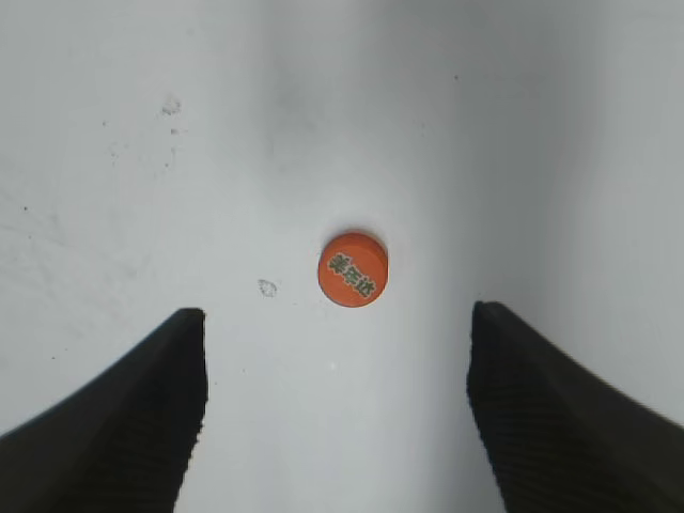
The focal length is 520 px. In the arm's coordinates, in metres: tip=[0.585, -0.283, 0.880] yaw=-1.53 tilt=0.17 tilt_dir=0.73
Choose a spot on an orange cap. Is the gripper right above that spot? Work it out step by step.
Orange cap: at (353, 266)
Going straight down, the gripper lands at: (360, 226)
Error right in the image ≈ -0.003 m
Error up in the image ≈ -0.014 m
Image right, in the arm's axes = (cos(yaw), sin(yaw)) = (cos(-1.53), sin(-1.53)) = (0.041, -0.999)
Image up, in the arm's axes = (-sin(yaw), cos(yaw)) = (0.999, 0.041)
Move = error right × image right + error up × image up = -0.003 × (0.041, -0.999) + (-0.014) × (0.999, 0.041) = (-0.014, 0.002) m
New position = tip + move = (0.585, -0.283) + (-0.014, 0.002) = (0.571, -0.281) m
Distance to move = √((-0.014)² + 0.002²) = 0.014 m
Lined up (within 0.02 m)? 0.014 < 0.02, so yes
